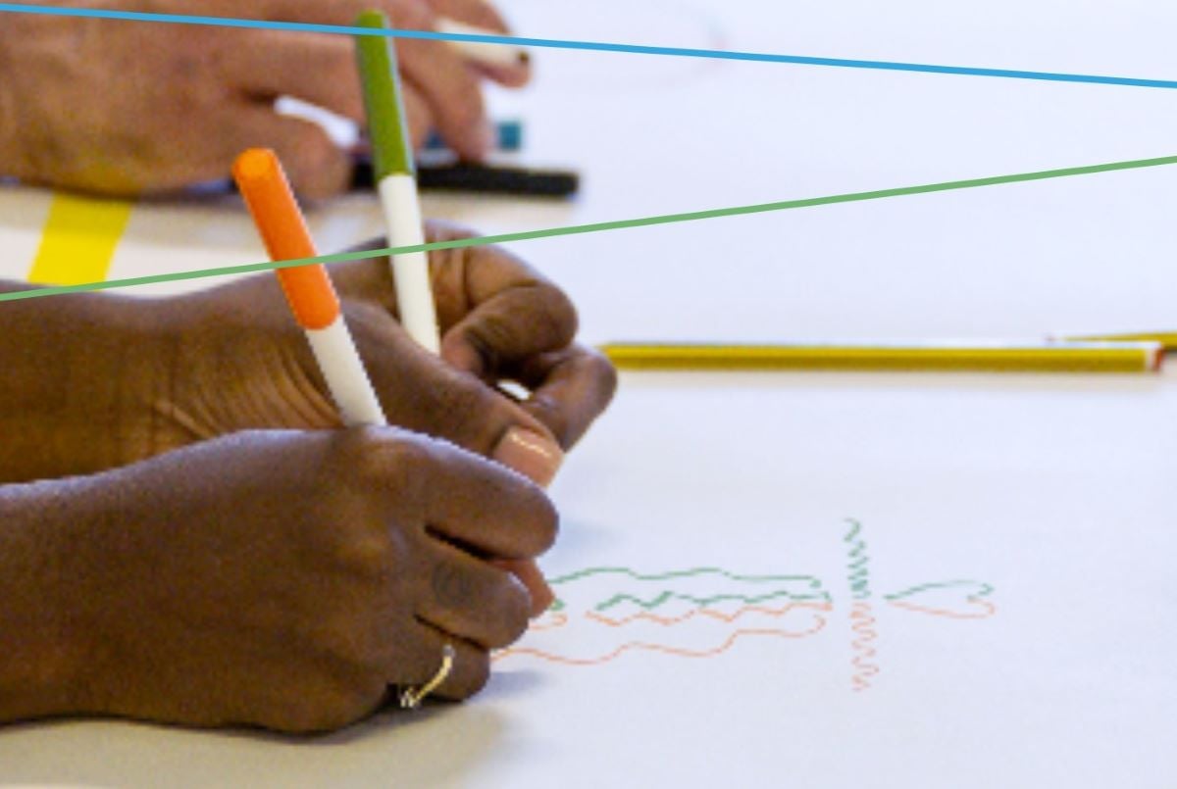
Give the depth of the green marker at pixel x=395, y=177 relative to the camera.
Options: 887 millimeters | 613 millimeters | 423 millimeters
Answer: 887 millimeters
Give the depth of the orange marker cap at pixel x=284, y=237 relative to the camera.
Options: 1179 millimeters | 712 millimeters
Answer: 712 millimeters
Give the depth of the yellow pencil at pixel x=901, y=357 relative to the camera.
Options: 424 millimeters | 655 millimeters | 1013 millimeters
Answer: 1013 millimeters
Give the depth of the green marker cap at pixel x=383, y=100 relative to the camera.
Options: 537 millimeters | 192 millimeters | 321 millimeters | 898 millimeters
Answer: 898 millimeters
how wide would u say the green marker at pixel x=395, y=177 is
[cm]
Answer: 1.1 centimeters
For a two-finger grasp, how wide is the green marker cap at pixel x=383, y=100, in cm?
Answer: 1.1 centimeters
